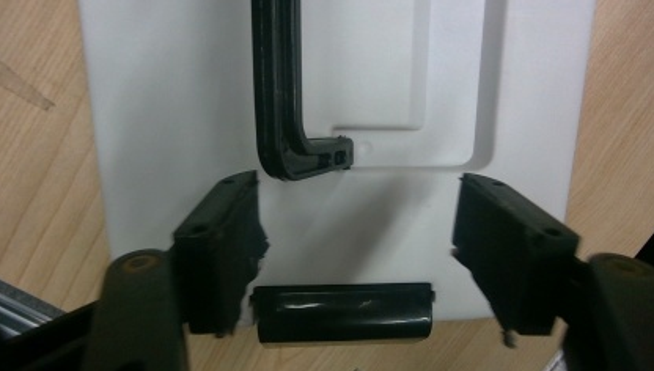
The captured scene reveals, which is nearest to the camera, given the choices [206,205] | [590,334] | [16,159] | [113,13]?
[590,334]

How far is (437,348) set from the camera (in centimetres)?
16.3

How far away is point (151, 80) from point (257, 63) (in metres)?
0.059

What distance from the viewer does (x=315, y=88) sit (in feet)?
0.397

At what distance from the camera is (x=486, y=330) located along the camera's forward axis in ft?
0.538

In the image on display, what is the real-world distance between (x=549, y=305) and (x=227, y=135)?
0.104 meters

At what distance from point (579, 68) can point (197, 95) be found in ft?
0.441

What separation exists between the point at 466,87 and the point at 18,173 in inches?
7.24

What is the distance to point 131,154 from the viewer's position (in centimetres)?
11.8

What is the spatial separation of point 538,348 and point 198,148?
0.183 metres

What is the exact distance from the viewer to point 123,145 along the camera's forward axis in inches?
4.62

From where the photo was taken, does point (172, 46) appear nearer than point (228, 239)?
No

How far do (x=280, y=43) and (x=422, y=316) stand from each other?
10.8 cm

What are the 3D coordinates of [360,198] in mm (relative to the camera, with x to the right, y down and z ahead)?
(12, 5, 126)

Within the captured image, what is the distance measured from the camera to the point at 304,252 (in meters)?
0.128

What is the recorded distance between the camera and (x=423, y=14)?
0.120 m

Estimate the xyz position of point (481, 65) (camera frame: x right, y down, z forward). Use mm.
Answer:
(56, -44, 123)

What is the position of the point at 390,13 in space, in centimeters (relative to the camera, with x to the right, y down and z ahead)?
(2.2, -6.0, 11.9)

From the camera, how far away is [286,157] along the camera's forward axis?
0.276 ft

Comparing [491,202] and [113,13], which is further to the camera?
[113,13]

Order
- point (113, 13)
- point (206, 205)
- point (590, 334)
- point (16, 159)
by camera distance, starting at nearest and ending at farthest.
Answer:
1. point (590, 334)
2. point (206, 205)
3. point (113, 13)
4. point (16, 159)

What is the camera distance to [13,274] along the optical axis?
0.150m

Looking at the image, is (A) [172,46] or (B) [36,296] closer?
(A) [172,46]
